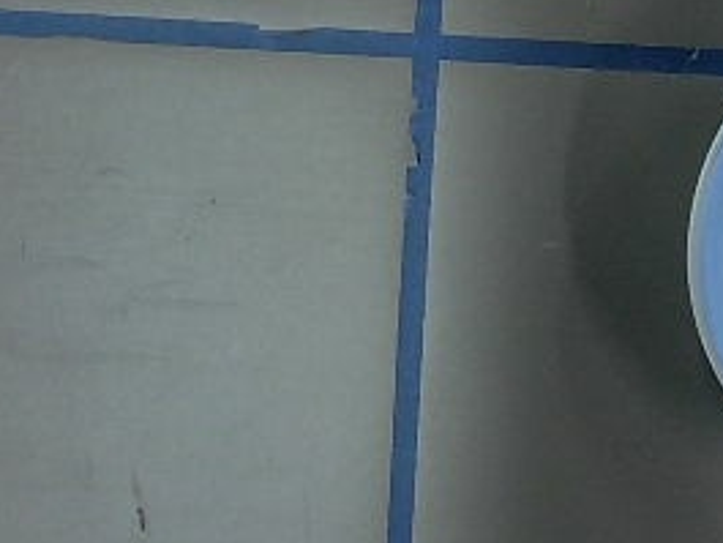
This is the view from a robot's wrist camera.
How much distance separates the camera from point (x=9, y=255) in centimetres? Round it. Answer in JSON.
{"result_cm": 51}
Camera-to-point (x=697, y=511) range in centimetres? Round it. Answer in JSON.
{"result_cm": 51}
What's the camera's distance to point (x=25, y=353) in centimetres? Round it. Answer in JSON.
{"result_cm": 52}
